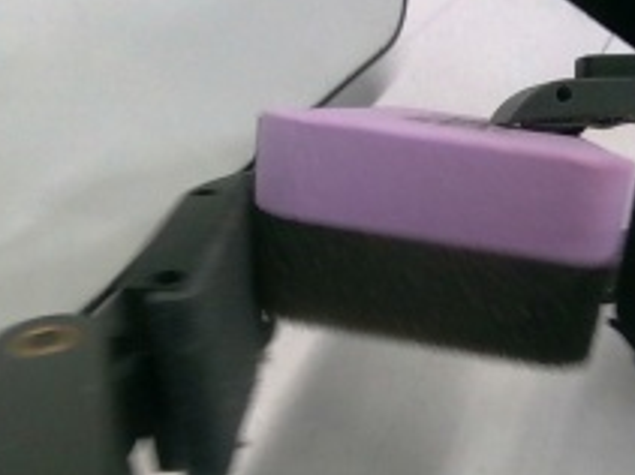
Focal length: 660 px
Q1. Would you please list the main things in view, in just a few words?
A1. Purple and black eraser, dark gripper parts, pale surfaces

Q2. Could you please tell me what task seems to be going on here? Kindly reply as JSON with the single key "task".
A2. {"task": "gripping a purple and black eraser"}

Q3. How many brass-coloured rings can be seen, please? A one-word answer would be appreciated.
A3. One

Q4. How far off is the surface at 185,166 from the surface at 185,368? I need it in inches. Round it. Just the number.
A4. 5

